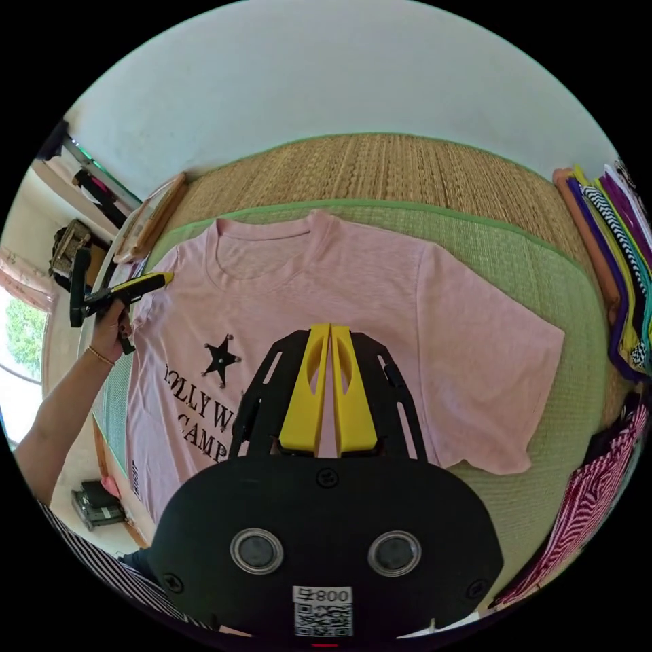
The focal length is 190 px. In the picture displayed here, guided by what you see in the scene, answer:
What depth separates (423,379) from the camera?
149 millimetres

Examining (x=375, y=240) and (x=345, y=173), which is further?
(x=345, y=173)

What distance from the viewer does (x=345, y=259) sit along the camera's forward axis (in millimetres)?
195

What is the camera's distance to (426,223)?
185 mm

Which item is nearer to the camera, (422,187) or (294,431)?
(294,431)

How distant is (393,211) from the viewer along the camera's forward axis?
0.199m

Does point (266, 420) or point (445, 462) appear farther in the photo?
point (445, 462)

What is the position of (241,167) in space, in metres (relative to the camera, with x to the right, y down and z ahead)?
(-0.211, -0.392, 0.330)

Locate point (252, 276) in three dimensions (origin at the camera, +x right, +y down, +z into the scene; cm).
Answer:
(-9.5, -6.7, 22.2)

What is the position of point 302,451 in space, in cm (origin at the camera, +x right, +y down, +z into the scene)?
(-0.9, 4.2, 5.7)

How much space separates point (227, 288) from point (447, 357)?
264 mm

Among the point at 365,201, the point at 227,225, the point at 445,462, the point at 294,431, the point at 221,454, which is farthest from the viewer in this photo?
the point at 227,225

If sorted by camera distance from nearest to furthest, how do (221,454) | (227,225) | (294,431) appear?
1. (294,431)
2. (221,454)
3. (227,225)

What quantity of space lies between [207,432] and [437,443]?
24.9cm

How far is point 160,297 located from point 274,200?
0.888 feet

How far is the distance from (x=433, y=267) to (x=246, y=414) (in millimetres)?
197

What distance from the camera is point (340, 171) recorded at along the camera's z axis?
9.40 inches

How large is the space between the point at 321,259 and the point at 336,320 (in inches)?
2.90

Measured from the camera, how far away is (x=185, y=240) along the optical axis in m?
0.300

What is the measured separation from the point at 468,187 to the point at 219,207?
443mm

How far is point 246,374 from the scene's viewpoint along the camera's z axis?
19.1 cm

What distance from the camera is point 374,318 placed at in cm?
17.3

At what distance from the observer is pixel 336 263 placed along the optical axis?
19.6cm
